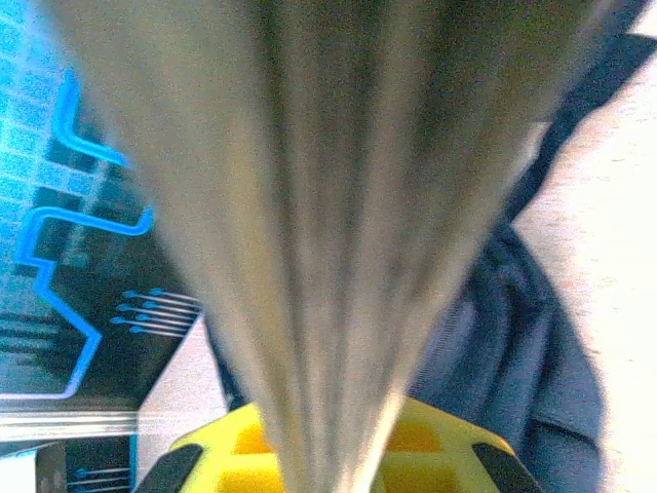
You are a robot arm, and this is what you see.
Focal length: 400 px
viewer distance to the surface at (552, 473) - 20 centimeters
the surface at (67, 434) depth - 86 centimeters
the surface at (67, 434) distance from the surface at (32, 366) - 21 centimeters
foreground pick, the surface at (114, 216) vs the surface at (32, 366) - The surface at (114, 216)
sensor-to-surface at (39, 211) distance - 55 centimeters
nearer item, the surface at (17, 287) vs the surface at (518, 244) - The surface at (518, 244)
